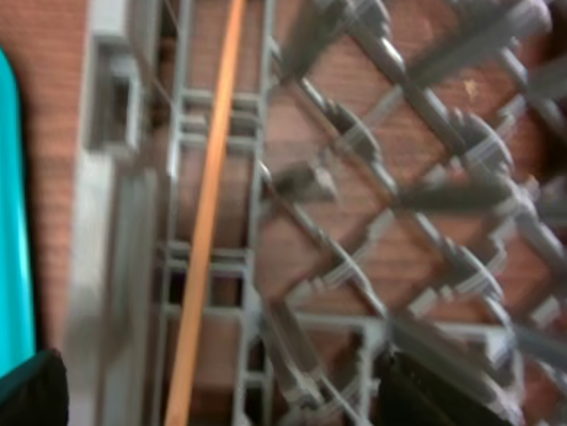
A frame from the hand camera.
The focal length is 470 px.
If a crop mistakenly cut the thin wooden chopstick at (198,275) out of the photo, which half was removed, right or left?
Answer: left
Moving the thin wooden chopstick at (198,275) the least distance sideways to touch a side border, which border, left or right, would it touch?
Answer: left
